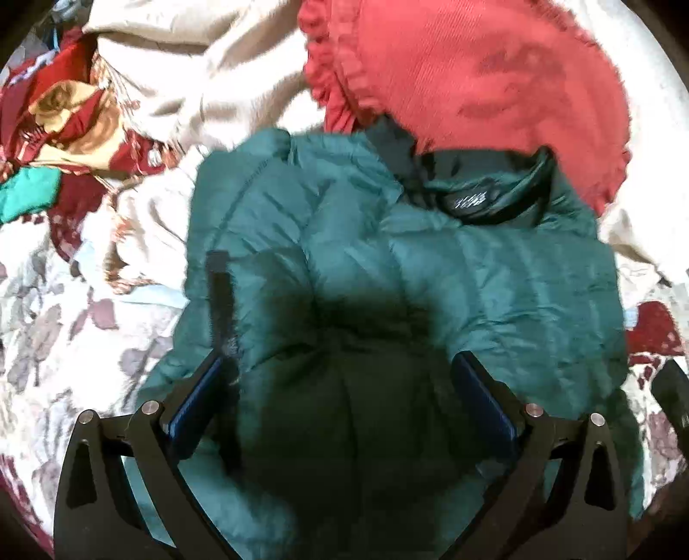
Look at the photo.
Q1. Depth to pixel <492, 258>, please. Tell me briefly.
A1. Around 15.0 centimeters.

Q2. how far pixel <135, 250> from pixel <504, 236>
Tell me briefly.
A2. approx 29.0 centimeters

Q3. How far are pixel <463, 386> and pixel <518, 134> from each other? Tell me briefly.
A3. ~21.8 centimeters

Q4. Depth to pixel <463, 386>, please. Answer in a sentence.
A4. It's about 9.5 centimeters away.

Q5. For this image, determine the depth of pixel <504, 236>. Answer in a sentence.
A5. Its depth is about 16.0 centimeters.

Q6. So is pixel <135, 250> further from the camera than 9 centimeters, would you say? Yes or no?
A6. yes

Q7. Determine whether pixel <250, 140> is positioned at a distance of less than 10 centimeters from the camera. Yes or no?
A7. no

